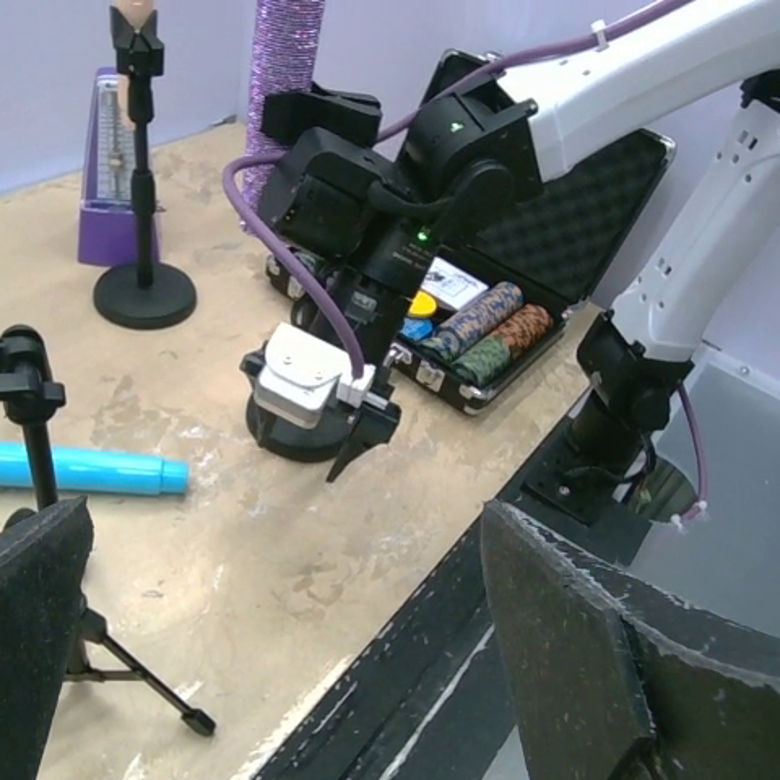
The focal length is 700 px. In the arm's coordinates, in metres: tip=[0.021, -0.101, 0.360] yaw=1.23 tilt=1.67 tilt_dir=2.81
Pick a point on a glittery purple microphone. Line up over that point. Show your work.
Glittery purple microphone: pixel (275, 49)
Spot straight below the gripper: below the image
Gap right in the image ~ -0.017 m
Gap up in the image ~ 0.353 m
Image right, in the arm's axes = (cos(yaw), sin(yaw)) = (cos(1.23), sin(1.23)) = (0.334, 0.942)
Image up, in the arm's axes = (-sin(yaw), cos(yaw)) = (-0.942, 0.334)
Move = gap right * image right + gap up * image up = -0.017 * (0.334, 0.942) + 0.353 * (-0.942, 0.334) = (-0.338, 0.102) m
Goal = tip + move = (0.021, -0.101) + (-0.338, 0.102) = (-0.317, 0.001) m
Distance to move = sqrt((-0.338)**2 + 0.102**2) = 0.353 m
Lined up to begin with (within 0.02 m)? 0.353 >= 0.02, so no
